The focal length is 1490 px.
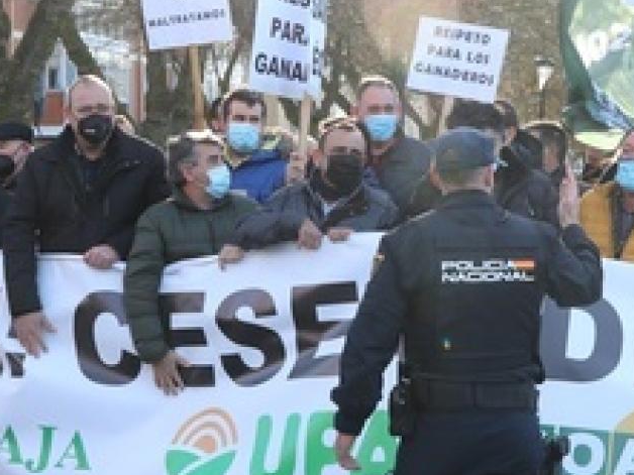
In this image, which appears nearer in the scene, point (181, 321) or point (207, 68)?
point (181, 321)

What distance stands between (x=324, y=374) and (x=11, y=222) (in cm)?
169

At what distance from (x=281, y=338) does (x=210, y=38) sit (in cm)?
225

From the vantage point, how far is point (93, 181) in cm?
708

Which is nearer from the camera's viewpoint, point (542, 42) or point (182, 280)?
point (182, 280)

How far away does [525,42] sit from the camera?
26.5 metres

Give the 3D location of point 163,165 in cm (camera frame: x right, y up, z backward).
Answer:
(-73, 34, -719)

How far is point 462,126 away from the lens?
21.7 ft

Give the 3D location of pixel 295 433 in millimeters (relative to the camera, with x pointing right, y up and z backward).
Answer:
(-89, -829, -6346)

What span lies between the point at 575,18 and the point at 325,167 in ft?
17.5

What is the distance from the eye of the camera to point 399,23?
77.0 ft

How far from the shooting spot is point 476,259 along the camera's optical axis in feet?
15.6

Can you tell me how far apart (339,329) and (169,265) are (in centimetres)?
86

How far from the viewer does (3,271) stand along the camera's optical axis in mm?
7143

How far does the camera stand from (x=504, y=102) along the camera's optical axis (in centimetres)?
780

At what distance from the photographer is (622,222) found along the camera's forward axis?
6567 mm

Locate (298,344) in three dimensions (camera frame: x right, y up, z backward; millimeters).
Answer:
(-78, -462, -6463)

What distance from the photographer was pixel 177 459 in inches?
258

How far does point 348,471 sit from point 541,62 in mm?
21857

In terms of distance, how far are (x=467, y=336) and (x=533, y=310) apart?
0.85 ft
